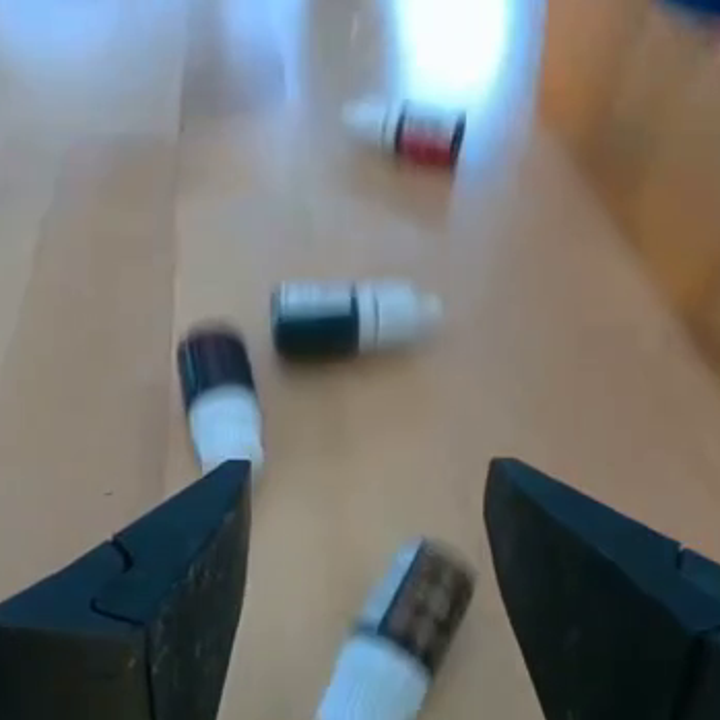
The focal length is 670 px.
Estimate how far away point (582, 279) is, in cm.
22.0
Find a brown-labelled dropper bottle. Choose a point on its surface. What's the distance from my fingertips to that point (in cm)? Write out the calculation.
Where the fingertips would meet: pixel (353, 495), depth ≈ 11.0 cm
Brown-labelled dropper bottle: pixel (217, 384), depth ≈ 16.6 cm
Ahead = object depth − fingertip depth = 16.6 − 11.0 = 5.6 cm
Right of the fingertips ≈ -2.8 cm
Down from the fingertips ≈ -1.8 cm
Total distance = √(ahead² + right² + down²) = √(5.6² + (-2.8)² + (-1.8)²) = 6.5 cm
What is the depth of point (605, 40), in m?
0.24
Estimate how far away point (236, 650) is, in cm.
13.9
